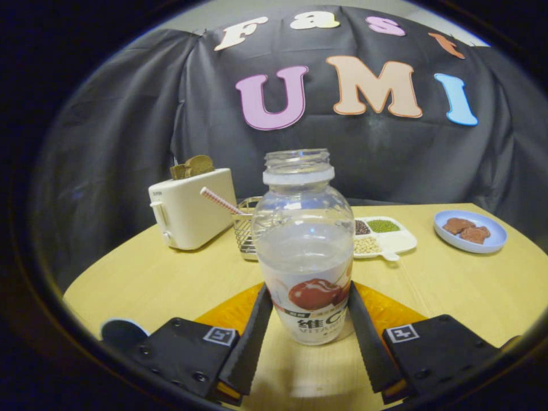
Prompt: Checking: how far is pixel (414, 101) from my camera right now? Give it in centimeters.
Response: Depth: 43.0 cm.

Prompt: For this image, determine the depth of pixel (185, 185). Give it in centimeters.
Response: Somewhere near 35.3 cm.

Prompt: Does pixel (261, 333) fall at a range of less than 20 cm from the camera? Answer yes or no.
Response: Yes

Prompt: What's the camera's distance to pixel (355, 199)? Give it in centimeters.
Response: Somewhere near 64.7 cm.

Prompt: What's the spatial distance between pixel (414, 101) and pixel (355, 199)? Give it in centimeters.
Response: It's about 50.9 cm.

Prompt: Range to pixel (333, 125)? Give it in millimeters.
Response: Roughly 582 mm from the viewpoint.

